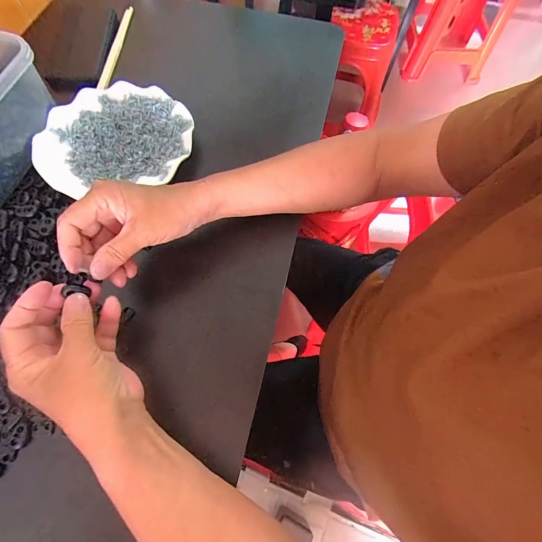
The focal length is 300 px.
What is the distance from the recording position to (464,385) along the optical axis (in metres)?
0.195

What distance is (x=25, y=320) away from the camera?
23.1 centimetres

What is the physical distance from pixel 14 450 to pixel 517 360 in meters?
0.395

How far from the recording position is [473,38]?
1.821m

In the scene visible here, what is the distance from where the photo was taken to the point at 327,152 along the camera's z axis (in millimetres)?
325

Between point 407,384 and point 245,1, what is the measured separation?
2.317ft

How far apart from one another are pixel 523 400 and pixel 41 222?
43.8 cm

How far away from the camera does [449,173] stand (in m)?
0.263

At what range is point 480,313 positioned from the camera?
0.664 ft

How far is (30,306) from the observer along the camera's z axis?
0.758 feet

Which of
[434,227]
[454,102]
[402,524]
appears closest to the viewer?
[402,524]

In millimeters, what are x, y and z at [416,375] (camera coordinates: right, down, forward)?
(112, 80, 232)

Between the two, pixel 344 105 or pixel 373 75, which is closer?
pixel 373 75

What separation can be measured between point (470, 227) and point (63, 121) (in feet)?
1.585

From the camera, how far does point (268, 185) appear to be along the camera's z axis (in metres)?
0.306

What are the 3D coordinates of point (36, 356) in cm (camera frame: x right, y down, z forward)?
(-17.9, 6.5, 23.1)

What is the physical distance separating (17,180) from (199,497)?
1.321ft

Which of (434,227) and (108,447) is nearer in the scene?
(108,447)

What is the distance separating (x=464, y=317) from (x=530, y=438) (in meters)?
0.078

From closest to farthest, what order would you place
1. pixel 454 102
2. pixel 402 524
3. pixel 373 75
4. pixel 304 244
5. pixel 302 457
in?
pixel 402 524 → pixel 302 457 → pixel 304 244 → pixel 373 75 → pixel 454 102

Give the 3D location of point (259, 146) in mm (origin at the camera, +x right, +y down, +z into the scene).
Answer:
(-32, -339, 826)

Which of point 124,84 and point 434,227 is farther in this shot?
point 124,84

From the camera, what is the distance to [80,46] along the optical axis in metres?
0.545
